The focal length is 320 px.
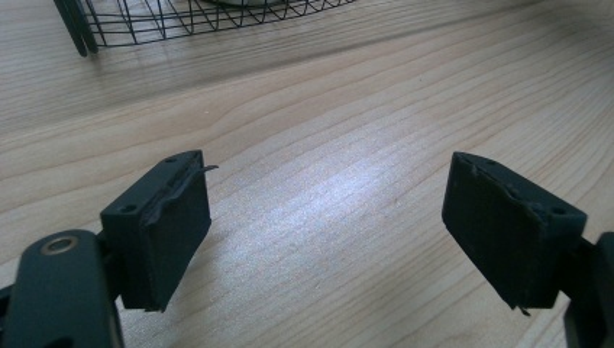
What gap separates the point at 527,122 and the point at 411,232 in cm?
11.2

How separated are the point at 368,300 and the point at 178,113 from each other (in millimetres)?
111

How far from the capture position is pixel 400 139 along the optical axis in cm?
15.6

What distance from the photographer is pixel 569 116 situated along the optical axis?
19.0cm

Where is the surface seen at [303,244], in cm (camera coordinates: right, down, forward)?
(-0.1, 2.7, 12.0)

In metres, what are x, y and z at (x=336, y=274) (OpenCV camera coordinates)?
(0.011, 0.037, 0.116)

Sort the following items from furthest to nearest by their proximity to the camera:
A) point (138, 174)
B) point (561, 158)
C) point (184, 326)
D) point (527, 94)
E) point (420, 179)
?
1. point (527, 94)
2. point (561, 158)
3. point (420, 179)
4. point (138, 174)
5. point (184, 326)

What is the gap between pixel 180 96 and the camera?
146 mm

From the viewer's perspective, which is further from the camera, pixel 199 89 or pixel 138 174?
pixel 199 89

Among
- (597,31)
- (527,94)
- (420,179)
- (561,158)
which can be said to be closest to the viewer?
(420,179)

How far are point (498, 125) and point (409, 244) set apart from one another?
0.10 metres

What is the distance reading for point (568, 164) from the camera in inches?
6.62

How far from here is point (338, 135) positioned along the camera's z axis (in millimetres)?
150

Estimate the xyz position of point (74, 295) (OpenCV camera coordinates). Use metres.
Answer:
(-0.040, 0.021, 0.054)

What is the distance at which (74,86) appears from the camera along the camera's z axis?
0.14m

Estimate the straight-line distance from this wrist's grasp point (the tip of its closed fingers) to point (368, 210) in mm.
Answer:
38

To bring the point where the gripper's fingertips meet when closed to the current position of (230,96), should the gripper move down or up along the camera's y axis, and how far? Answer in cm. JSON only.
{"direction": "up", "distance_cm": 3.3}

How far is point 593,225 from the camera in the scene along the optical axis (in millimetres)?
149

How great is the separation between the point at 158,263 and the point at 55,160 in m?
0.08

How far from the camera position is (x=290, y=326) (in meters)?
0.10

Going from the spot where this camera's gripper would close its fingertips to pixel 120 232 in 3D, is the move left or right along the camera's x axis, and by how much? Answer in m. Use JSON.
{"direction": "left", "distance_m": 0.044}

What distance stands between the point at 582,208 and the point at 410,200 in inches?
3.63

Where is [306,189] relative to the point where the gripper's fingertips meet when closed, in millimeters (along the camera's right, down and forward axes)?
(-5, 11, 25)

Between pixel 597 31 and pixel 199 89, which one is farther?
pixel 597 31

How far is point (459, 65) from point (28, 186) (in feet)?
0.74

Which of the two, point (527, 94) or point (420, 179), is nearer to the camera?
point (420, 179)

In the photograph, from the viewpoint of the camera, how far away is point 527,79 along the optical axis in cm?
20.3
